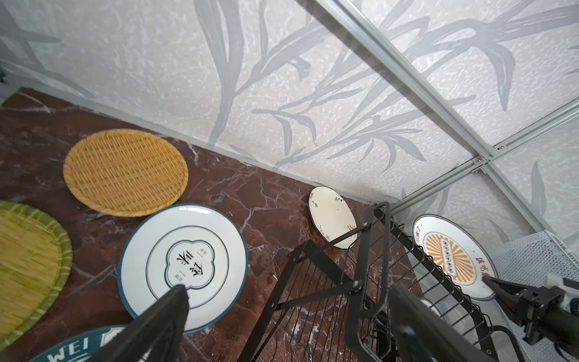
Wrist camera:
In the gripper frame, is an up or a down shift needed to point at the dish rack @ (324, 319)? down
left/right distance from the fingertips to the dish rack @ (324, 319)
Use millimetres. right: 82 mm
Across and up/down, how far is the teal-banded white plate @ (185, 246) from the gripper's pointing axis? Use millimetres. left: 185 mm, down: 179 mm
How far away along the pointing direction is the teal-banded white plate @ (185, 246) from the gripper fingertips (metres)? 0.21 m
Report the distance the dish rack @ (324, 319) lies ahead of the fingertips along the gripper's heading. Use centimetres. 21 cm
